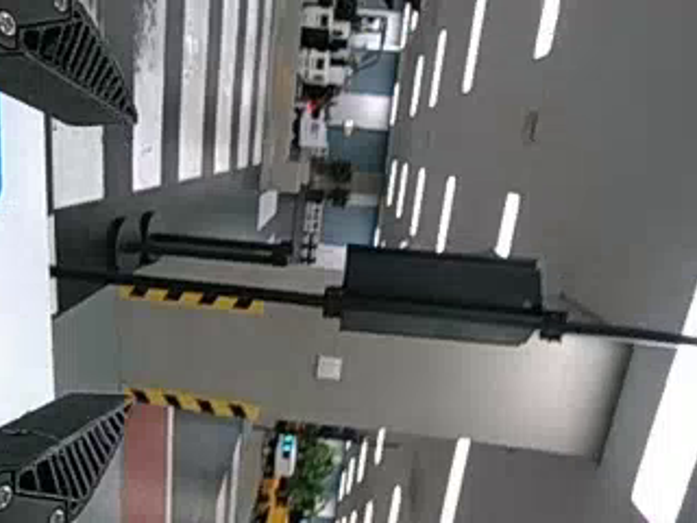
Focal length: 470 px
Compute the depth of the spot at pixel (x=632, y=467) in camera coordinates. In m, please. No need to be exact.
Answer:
Approximately 2.43 m.
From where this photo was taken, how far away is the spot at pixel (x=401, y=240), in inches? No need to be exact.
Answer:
Looks like 373 in.
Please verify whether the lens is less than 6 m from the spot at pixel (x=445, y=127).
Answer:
no
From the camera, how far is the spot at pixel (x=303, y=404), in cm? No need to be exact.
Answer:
Approximately 260 cm.
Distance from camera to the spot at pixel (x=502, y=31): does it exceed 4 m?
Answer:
yes
